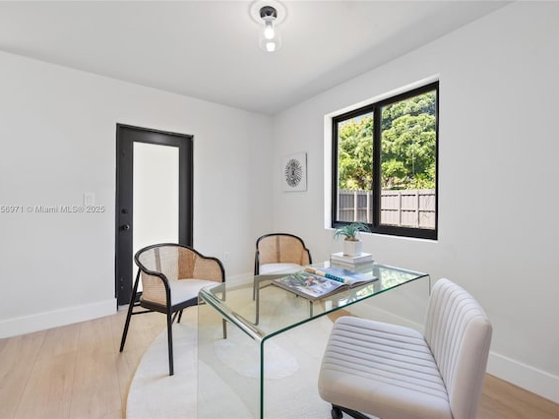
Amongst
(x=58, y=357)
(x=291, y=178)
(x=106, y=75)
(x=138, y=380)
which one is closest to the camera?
(x=138, y=380)

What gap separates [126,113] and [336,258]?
256cm

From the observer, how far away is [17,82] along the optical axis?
246 cm

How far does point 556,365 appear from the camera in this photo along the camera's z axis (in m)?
1.50

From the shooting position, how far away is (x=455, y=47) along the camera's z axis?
1.93m

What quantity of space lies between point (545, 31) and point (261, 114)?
2934mm

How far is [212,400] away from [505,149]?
224 cm

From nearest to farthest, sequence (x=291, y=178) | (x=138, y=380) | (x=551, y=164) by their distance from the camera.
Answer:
(x=551, y=164) < (x=138, y=380) < (x=291, y=178)

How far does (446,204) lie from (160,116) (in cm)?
292

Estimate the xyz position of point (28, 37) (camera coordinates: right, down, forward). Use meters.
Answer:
(-1.87, -1.28, 2.18)

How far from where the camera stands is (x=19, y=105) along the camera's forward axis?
2468 mm

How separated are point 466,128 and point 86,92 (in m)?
3.27

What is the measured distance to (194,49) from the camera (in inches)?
88.8

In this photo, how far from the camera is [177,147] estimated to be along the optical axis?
3296mm

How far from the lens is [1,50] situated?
7.82ft

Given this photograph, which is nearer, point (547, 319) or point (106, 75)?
point (547, 319)

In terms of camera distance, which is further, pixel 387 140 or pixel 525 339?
pixel 387 140

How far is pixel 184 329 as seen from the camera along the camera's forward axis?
247 centimetres

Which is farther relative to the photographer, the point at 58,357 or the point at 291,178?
the point at 291,178

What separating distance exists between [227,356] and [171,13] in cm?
208

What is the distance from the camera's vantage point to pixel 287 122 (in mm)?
3639

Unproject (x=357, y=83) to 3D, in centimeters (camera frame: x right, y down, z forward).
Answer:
(76, -122, 266)

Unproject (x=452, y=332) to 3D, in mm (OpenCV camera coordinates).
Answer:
(635, 453, 996)
